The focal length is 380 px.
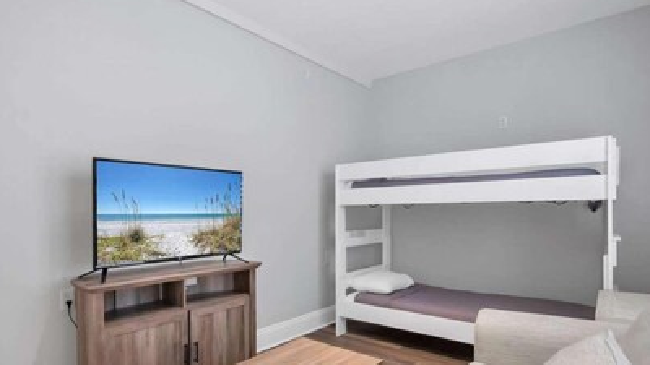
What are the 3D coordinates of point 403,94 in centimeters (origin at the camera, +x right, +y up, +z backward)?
(79, 89, -416)

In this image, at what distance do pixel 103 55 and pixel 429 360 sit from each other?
292 cm

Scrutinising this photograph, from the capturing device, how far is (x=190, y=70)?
2570mm

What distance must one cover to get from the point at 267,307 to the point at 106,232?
148 centimetres

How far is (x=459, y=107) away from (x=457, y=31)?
2.45 ft

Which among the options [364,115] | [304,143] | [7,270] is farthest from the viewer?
[364,115]

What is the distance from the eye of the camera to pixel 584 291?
307 cm

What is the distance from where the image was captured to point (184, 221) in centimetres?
221

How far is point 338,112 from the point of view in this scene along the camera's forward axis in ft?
12.8

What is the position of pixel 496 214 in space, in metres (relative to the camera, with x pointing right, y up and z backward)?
(1.49, -0.31, -3.47)

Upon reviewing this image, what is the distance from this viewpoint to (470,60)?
12.4ft

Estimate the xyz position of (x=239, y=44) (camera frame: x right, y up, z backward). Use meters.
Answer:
(-0.66, 1.03, -2.93)

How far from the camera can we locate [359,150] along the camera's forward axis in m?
4.18

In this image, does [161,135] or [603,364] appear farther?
[161,135]

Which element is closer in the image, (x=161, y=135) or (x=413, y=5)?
(x=161, y=135)

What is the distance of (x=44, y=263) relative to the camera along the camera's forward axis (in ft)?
5.94

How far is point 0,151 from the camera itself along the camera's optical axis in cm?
172

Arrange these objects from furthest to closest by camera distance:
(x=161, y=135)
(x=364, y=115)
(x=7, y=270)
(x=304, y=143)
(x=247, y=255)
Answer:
1. (x=364, y=115)
2. (x=304, y=143)
3. (x=247, y=255)
4. (x=161, y=135)
5. (x=7, y=270)

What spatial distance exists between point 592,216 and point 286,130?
8.18ft

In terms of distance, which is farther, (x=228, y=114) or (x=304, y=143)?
(x=304, y=143)

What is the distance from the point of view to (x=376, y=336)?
3.23 m

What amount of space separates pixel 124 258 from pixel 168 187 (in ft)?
1.53

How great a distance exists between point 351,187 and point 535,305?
1.72 m
